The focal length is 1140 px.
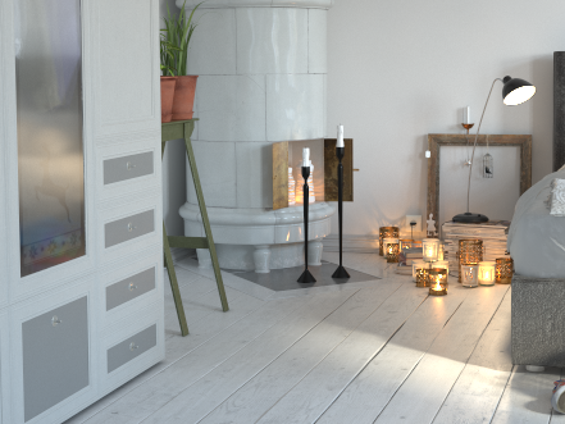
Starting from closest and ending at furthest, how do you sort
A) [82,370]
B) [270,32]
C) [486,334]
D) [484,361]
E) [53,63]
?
[82,370]
[53,63]
[484,361]
[486,334]
[270,32]

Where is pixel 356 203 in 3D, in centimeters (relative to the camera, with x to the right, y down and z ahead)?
(39, -5, 600)

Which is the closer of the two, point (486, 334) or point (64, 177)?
point (64, 177)

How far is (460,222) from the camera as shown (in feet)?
17.8

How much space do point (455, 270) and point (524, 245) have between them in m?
1.85

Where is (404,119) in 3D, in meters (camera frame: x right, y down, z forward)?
(0.63, -0.48, 5.87)

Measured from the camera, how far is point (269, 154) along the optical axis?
534 cm

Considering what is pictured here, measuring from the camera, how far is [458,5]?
18.7 ft

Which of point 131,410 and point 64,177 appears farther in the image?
point 64,177

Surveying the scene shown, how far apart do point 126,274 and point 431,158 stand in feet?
8.54

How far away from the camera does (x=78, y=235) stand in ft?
11.8

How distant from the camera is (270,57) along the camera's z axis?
5.29 m

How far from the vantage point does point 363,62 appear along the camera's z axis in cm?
589

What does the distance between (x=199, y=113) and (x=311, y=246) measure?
0.85 meters

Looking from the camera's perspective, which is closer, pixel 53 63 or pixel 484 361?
pixel 53 63

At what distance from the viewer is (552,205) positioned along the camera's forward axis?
3.56 meters

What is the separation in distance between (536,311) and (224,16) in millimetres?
2350

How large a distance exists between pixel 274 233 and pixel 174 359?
1.56 metres

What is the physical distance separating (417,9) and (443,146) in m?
0.72

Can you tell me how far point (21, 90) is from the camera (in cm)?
346

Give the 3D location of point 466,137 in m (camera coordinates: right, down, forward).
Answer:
(0.94, -0.38, 5.74)

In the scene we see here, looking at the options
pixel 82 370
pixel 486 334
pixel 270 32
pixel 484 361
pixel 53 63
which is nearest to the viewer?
pixel 82 370

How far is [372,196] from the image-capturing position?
5.97m
